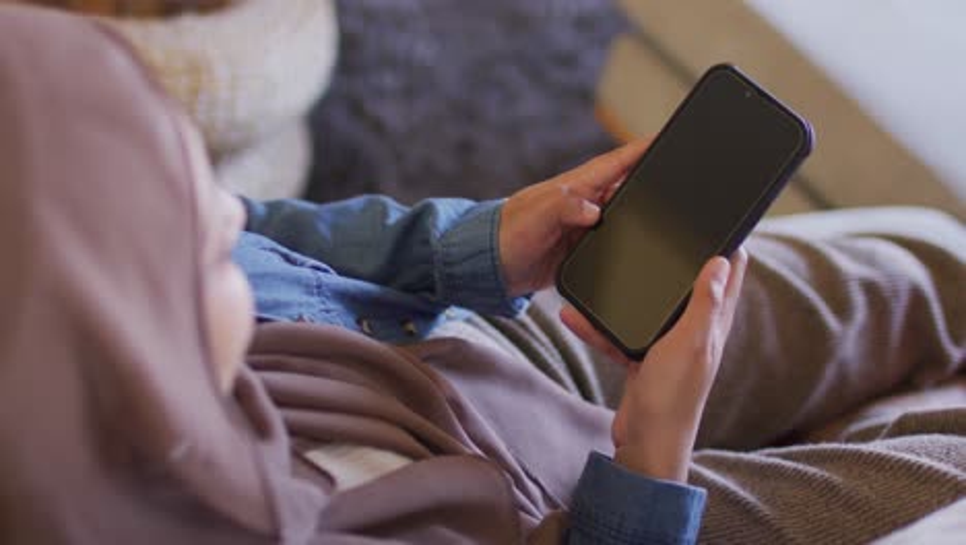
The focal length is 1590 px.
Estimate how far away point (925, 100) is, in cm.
109.3
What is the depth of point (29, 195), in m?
0.587
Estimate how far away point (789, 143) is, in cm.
80.6
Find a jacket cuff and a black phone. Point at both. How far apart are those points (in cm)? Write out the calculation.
Jacket cuff: at (475, 263), depth ≈ 86.6 cm
Black phone: at (684, 207), depth ≈ 83.2 cm
Difference across the image ≈ 11.3 cm
Depth difference = 86.6 - 83.2 = 3.4 cm
Distance = √(difference across the image² + depth difference²) = √(11.3² + 3.4²) = 11.8 cm
